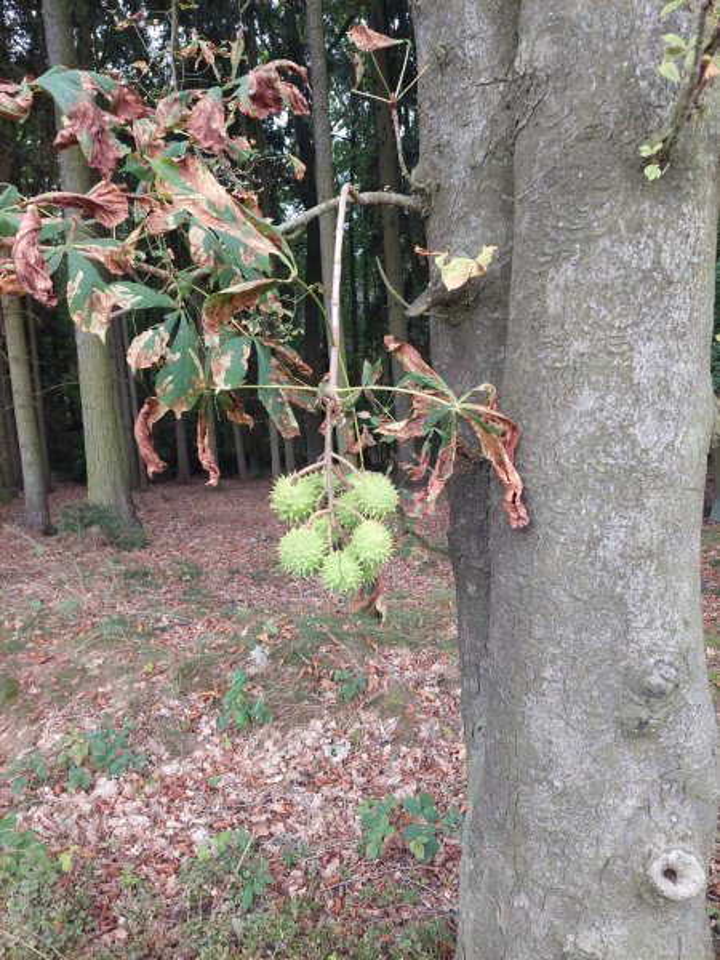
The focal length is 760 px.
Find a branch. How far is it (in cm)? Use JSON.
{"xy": [356, 199], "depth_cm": 92.5}
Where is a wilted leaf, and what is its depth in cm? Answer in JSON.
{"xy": [32, 260], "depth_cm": 81.4}
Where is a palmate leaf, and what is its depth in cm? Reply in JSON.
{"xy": [104, 296], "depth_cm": 90.1}
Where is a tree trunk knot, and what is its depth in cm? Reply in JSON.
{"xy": [650, 696], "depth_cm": 91.2}
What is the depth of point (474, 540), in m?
1.14
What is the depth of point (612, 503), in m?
0.91
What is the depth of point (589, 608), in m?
0.92
